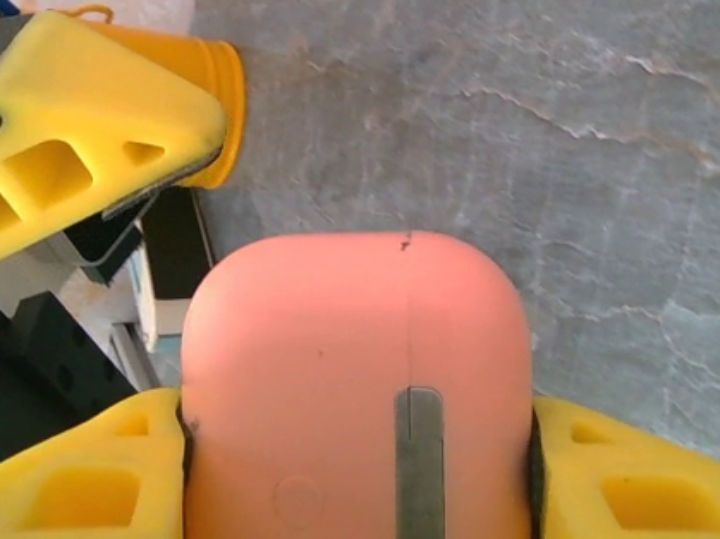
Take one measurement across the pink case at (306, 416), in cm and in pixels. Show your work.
Physical size ≈ 4.0 cm
Endpoints: (184, 416), (530, 416)
Size in pixels = 530 - 184 = 346 px
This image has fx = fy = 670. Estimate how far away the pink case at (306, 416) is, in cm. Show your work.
Distance from the camera = focal length · physical size / size in pixels = 670 · 4.0 / 346 = 7.7 cm
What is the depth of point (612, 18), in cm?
18.2
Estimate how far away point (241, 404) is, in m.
0.076
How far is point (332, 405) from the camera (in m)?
0.075
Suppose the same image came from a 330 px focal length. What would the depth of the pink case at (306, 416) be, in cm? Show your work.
Distance from the camera = focal length · physical size / size in pixels = 330 · 4.0 / 346 = 3.8 cm
